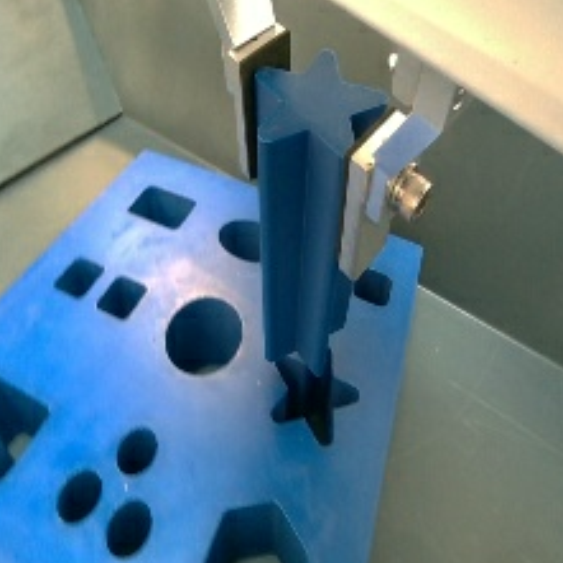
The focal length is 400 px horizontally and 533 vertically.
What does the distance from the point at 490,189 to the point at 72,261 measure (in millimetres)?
283

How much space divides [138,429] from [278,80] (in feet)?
0.457

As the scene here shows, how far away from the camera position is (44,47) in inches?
16.58

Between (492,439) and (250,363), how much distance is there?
160 millimetres

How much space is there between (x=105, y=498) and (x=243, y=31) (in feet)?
0.506

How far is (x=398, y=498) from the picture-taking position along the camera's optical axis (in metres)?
0.227

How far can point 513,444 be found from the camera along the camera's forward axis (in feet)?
0.810

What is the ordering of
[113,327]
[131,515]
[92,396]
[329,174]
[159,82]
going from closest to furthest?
[329,174], [131,515], [92,396], [113,327], [159,82]

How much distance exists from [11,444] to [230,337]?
0.454 ft

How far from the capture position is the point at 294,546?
0.175m

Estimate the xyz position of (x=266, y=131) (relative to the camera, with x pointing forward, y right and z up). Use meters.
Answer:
(0.117, -0.004, 0.033)

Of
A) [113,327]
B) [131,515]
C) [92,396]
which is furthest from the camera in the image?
[113,327]

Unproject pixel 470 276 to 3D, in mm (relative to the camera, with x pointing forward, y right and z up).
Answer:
(298, 143, 3)

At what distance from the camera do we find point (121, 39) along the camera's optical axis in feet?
1.415

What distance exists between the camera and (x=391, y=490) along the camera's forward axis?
0.230 metres

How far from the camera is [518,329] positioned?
28.9cm

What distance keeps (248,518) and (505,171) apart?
232 millimetres

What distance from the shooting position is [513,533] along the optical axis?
217 millimetres

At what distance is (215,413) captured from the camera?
199 mm

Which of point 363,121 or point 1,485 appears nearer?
point 363,121

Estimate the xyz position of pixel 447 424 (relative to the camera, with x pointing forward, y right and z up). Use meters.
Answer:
(0.254, 0.107, -0.069)

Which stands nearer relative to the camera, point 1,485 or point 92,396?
point 1,485

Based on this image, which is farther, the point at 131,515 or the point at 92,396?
the point at 92,396
